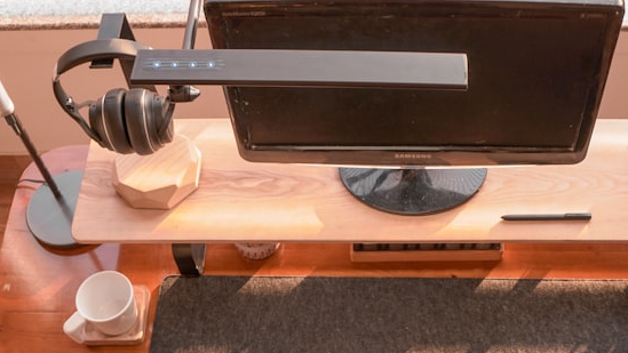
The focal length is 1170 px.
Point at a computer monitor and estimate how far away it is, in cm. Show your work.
Location: (423, 126)
Opposite edges: (224, 91), (605, 78)
Apparent span = √((605 - 224)² + (91 - 78)²) = 381 px
Actual span ≈ 52.0 cm
Depth = focal length × actual span / apparent span = 1170 × 52.0 / 381 = 159.7 cm
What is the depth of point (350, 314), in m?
1.760
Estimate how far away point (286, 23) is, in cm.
148.4
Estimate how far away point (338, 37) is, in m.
1.504
